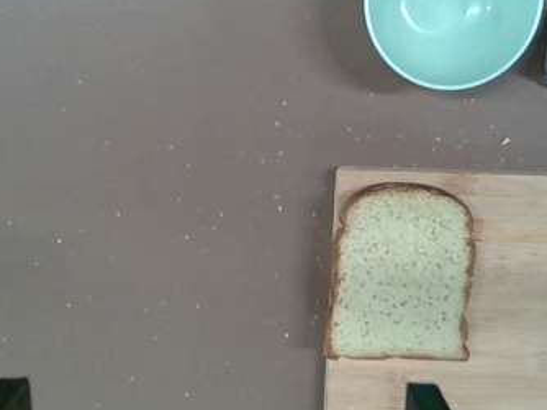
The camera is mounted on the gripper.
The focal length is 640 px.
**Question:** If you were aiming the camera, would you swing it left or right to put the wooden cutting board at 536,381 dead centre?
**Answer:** right

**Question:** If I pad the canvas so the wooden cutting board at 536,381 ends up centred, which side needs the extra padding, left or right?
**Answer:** right

